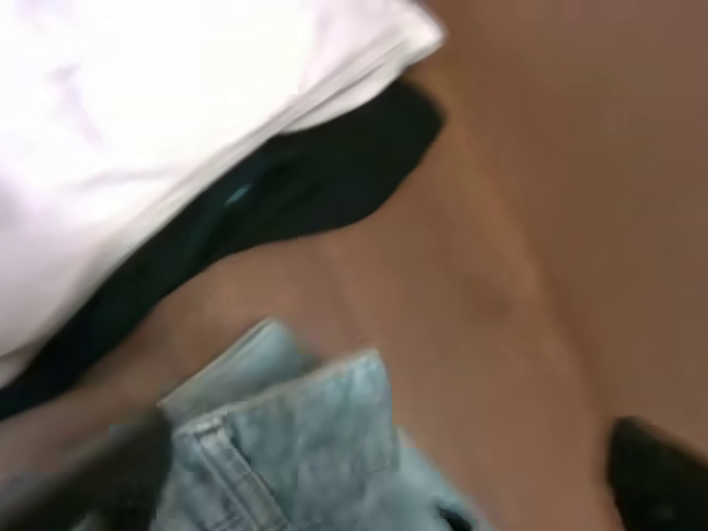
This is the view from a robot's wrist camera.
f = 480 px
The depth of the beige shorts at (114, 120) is 207mm.
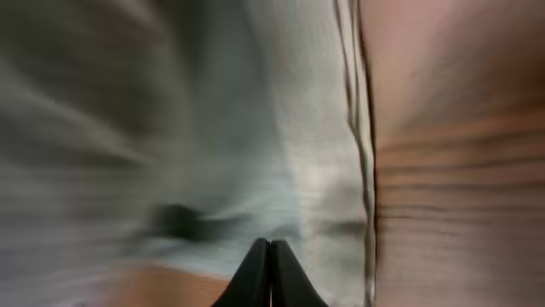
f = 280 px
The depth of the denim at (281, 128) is 161mm.
